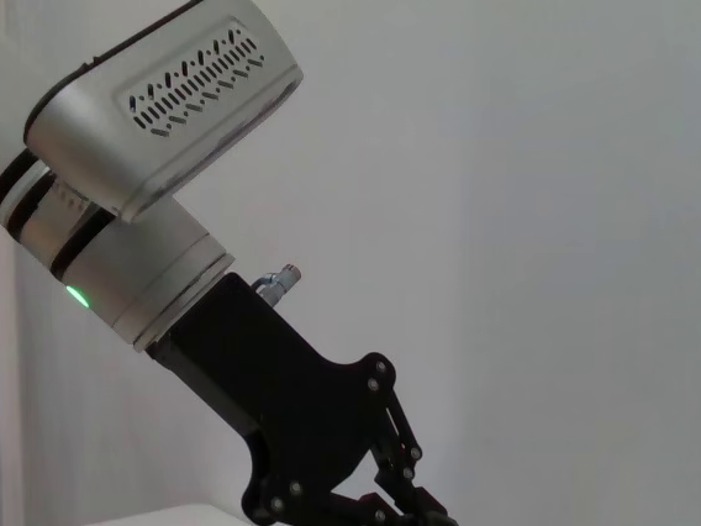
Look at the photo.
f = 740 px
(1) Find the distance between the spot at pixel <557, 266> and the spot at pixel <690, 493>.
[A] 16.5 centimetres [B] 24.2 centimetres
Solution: A
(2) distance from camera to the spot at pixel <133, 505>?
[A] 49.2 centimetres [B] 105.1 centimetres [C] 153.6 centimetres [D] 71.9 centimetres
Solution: B
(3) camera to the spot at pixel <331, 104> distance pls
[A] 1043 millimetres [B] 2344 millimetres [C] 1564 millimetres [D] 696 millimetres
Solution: D
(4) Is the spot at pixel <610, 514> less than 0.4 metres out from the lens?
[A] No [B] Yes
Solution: A
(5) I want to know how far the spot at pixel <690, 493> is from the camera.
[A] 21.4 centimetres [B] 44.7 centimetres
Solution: B
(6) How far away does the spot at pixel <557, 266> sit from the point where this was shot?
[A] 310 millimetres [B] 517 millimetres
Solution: B
